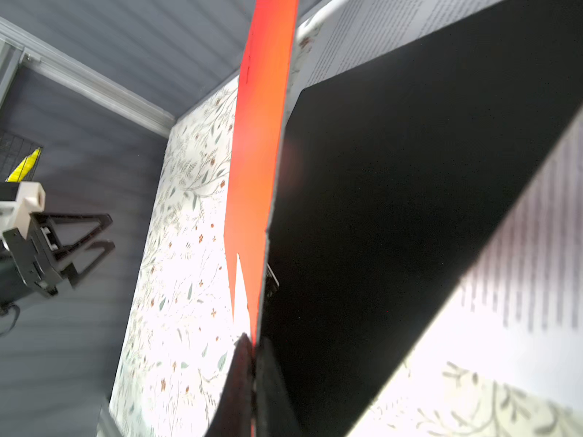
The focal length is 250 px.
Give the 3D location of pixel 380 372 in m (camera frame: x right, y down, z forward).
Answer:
(0.071, 0.120, 0.220)

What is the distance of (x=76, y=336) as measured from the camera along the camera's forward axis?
1.759 ft

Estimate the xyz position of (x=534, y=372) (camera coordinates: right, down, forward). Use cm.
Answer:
(14.3, 8.6, 17.3)

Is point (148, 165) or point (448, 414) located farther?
point (148, 165)

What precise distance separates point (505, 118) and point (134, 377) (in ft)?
2.230

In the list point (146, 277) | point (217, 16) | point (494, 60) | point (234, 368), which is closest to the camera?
point (234, 368)

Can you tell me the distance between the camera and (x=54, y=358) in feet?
1.647

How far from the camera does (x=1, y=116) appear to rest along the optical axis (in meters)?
0.452

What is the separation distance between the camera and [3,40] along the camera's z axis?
0.441 meters

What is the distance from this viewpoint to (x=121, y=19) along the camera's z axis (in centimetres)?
43.3

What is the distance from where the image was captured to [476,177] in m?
0.213

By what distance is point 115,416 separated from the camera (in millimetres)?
495

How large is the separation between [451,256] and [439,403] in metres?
0.099

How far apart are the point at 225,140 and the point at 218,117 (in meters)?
0.082

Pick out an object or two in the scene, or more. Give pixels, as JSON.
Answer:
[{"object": "cover", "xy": [259, 151]}]

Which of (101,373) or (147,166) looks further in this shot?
(147,166)

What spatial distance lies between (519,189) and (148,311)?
24.23 inches

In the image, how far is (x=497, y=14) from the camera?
0.760ft
